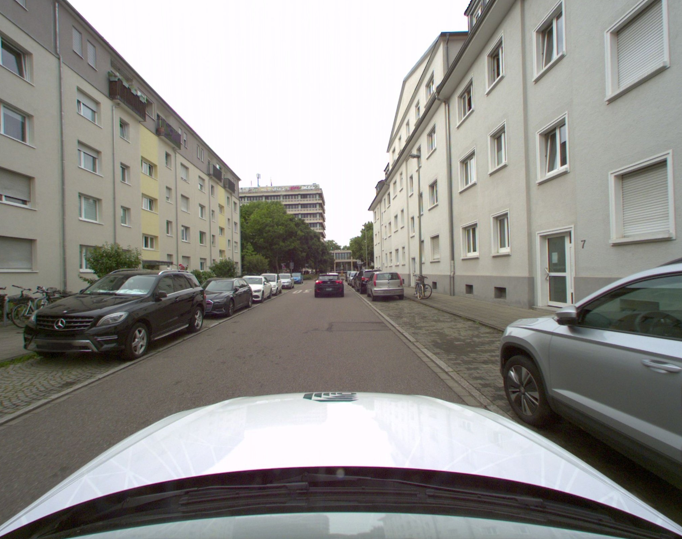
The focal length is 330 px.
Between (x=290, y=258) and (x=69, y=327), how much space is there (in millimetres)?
65333

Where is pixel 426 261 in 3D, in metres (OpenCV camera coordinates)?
(5.35, -0.48, 20.78)

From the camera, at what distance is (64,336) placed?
18.0ft

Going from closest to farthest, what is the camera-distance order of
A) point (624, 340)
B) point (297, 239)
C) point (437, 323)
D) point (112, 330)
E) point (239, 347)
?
1. point (624, 340)
2. point (112, 330)
3. point (239, 347)
4. point (437, 323)
5. point (297, 239)

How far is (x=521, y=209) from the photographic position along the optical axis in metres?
10.8

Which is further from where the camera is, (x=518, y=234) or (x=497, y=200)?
(x=497, y=200)

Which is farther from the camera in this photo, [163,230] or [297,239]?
[297,239]

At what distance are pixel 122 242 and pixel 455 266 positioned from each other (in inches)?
780

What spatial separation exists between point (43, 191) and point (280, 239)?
48.4m

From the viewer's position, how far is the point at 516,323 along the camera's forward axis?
350 centimetres

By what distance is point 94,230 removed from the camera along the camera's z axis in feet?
57.1

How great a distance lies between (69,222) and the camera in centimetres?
1572

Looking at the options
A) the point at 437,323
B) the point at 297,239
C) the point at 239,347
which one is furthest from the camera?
the point at 297,239

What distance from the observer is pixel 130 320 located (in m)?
6.19

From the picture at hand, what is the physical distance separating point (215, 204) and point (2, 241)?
986 inches

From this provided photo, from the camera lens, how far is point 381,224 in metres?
40.3

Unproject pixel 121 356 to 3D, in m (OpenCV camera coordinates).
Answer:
(-4.28, 1.67, 6.12)

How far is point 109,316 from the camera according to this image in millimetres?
5853

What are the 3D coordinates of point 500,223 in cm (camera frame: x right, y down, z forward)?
(606, -173, 1270)

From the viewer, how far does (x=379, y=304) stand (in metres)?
14.7

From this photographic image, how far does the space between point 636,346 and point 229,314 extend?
38.9 ft

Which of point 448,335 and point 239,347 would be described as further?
point 448,335

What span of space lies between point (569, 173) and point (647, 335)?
27.5ft
